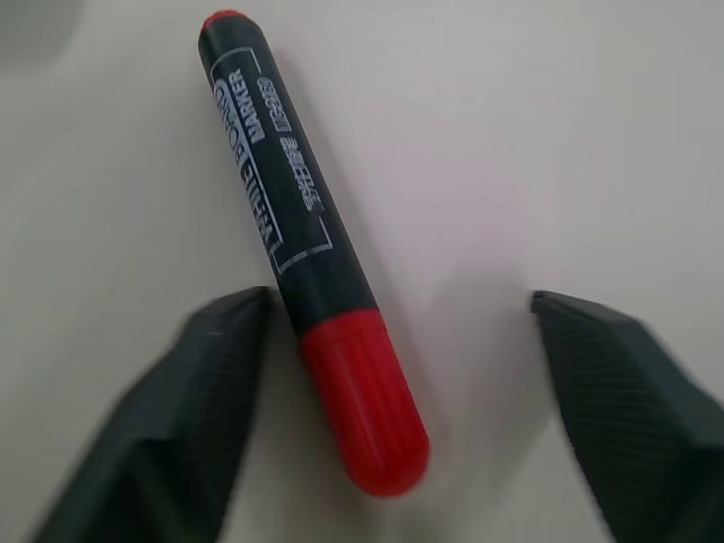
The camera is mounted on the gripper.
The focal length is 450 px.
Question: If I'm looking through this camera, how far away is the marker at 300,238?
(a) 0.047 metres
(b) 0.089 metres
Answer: b

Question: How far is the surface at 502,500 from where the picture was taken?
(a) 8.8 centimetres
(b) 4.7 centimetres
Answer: a

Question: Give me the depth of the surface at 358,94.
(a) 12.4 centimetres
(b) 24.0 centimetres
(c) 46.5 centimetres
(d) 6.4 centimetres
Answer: a

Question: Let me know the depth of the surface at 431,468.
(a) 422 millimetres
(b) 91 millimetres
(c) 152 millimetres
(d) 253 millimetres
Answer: b

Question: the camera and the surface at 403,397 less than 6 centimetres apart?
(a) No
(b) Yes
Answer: a

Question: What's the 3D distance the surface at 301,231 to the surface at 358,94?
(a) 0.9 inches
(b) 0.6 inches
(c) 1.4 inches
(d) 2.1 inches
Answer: d

